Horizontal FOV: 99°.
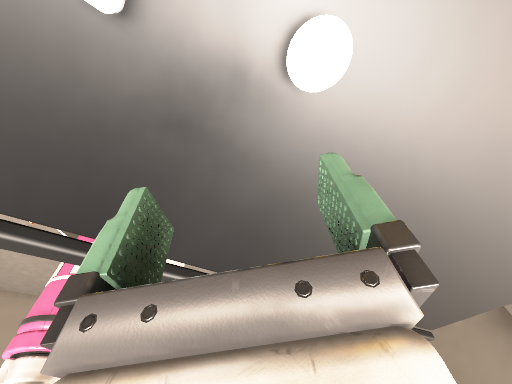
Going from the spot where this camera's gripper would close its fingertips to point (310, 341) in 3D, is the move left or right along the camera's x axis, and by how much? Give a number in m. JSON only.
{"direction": "right", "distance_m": 0.023}

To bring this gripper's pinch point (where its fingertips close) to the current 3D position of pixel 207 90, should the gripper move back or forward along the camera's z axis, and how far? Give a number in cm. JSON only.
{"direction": "forward", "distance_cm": 9.3}

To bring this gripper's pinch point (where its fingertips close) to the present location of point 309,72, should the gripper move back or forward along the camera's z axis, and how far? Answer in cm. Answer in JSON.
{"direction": "forward", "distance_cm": 7.4}

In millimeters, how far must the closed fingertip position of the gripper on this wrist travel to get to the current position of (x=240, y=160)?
158

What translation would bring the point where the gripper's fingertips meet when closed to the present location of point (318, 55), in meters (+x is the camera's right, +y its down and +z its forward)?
(0.066, -0.124, 0.066)

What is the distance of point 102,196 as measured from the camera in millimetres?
303

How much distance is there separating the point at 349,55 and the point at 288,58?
5.6 centimetres

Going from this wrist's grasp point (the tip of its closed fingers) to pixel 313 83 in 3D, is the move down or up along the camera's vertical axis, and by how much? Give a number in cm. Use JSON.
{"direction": "up", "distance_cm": 10.7}

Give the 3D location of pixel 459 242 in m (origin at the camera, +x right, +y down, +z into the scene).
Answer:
(0.423, 0.105, 0.457)

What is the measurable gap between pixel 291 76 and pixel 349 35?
0.185 feet

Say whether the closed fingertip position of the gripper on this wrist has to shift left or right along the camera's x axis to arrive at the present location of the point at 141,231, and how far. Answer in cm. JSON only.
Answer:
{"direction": "left", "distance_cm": 4.6}

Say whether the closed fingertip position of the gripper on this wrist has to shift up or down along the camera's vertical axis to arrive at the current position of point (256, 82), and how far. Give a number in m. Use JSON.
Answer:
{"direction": "up", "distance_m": 0.113}

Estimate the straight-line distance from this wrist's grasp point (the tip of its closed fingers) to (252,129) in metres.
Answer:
0.15

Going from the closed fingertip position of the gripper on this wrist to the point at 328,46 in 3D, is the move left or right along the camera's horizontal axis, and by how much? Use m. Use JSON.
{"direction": "right", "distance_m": 0.074}

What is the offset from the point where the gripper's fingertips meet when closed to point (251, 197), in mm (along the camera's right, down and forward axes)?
(4, 6, 195)

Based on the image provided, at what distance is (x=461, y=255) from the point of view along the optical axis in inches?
19.44

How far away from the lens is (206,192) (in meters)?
0.31

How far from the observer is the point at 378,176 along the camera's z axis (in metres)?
0.32

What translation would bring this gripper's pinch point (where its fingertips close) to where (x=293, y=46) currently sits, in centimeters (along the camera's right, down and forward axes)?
(4.3, -12.8, 6.0)

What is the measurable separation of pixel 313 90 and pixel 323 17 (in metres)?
0.06
